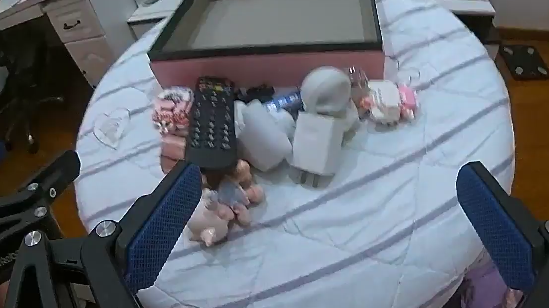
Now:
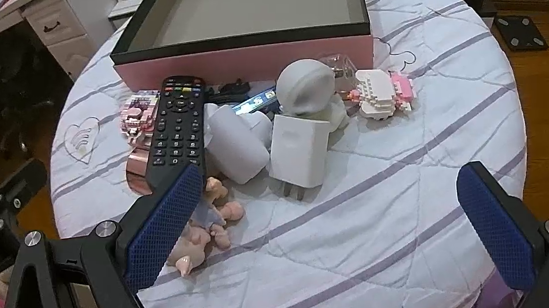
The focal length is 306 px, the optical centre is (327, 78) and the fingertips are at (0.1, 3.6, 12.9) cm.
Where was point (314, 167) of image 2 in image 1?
[330, 158]
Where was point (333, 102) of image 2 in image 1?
[348, 107]
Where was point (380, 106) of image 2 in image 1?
[387, 112]
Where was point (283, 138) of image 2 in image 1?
[305, 131]
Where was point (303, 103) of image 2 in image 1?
[323, 102]
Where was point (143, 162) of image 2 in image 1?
[179, 146]
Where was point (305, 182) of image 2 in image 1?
[322, 170]
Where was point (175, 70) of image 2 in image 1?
[207, 71]
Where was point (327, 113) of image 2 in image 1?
[343, 114]
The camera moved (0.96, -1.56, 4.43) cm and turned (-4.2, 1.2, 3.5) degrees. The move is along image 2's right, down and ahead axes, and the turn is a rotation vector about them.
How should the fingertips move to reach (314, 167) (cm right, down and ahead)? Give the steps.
Match in image 1: (330, 158)
Lens distortion: small
Without the rotation = (330, 158) rotated by (4.2, -1.2, -3.5) degrees = (328, 134)
Parallax in y = 134 - 167 = -33 px
Pixels from centre = 134 - 78 = 56 px
Depth = (focal length * move down - pixels from centre * move ahead) / parallax = (306 * (-1.56) - 56 * 4.43) / (-33) = (-477.36 - 248.08) / (-33) = -725.44 / (-33) = 22.0 cm
Right of the camera ~ -1.0 cm
Down from the camera ~ 6.7 cm
Offset = (right, down, depth) - fingertips = (-1.0, 6.7, 22.0) - (0.1, 3.6, 12.9) = (-1.1, 3.1, 9.1) cm
Between the fingers? no
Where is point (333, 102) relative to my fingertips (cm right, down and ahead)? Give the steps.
Match in image 1: (348, 107)
Lens distortion: small
Without the rotation = (348, 107) rotated by (4.2, -1.2, -3.5) degrees = (343, 83)
Parallax in y = 83 - 102 = -19 px
Pixels from centre = 83 - 78 = 5 px
Depth = (focal length * move down - pixels from centre * move ahead) / parallax = (306 * (-1.56) - 5 * 4.43) / (-19) = (-477.36 - 22.15) / (-19) = -499.51 / (-19) = 26.3 cm
Right of the camera = (x - centre x) * depth / focal length = (333 - 327) * 26.3 / 306 = 0.5 cm
Down from the camera = (y - centre y) * depth / focal length = (102 - 78) * 26.3 / 306 = 2.1 cm
Offset = (right, down, depth) - fingertips = (0.5, 2.1, 26.3) - (0.1, 3.6, 12.9) = (0.4, -1.5, 13.4) cm
Between the fingers? no
